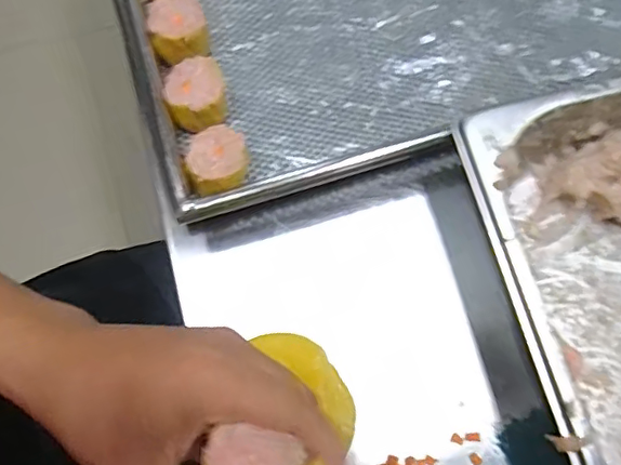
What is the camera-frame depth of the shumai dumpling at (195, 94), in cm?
38.3
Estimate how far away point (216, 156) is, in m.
0.354
